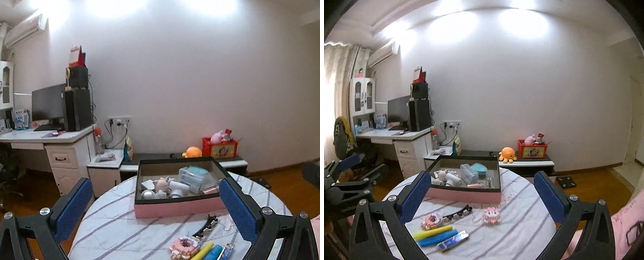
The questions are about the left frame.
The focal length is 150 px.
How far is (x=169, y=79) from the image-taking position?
1442mm

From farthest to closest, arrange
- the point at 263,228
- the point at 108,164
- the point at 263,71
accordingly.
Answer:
the point at 263,71 > the point at 108,164 > the point at 263,228

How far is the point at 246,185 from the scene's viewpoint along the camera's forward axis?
0.426 m

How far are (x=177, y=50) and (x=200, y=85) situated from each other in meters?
0.423

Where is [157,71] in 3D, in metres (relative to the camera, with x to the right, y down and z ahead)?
(-0.018, -0.569, 1.423)

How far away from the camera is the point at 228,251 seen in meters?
0.199

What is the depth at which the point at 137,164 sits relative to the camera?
132.9 cm

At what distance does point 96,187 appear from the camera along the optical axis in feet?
4.106

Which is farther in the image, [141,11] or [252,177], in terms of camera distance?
[252,177]

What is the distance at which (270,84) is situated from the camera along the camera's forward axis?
1469 mm

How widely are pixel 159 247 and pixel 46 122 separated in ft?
5.916

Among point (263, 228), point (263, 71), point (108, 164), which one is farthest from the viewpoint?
point (263, 71)

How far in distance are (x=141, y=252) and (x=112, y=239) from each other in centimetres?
7.2

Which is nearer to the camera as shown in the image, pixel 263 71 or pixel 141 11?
pixel 141 11

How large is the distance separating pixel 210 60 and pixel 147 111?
845 mm

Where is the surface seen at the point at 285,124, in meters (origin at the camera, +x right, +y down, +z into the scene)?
(1.733, -0.097, 1.575)

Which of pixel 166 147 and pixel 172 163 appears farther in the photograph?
pixel 166 147

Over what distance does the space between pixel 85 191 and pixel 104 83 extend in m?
1.519

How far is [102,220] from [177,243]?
0.189m

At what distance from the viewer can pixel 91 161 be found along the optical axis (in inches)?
49.93

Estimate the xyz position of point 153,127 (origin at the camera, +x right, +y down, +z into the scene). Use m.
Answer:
(-0.061, -0.027, 1.533)

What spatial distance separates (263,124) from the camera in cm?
156.8

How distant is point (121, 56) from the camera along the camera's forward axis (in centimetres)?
137.7
